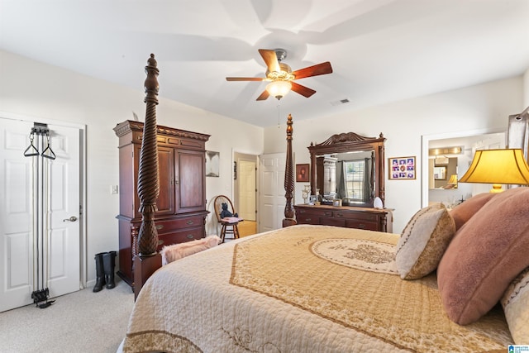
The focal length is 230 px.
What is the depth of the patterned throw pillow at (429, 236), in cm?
104.6
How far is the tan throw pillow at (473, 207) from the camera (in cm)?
121.6
